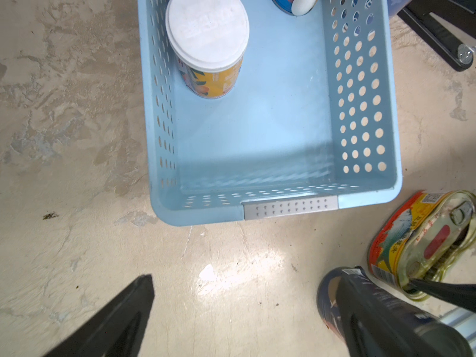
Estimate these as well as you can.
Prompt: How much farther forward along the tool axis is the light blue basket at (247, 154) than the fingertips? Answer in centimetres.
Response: Approximately 15.7 centimetres.

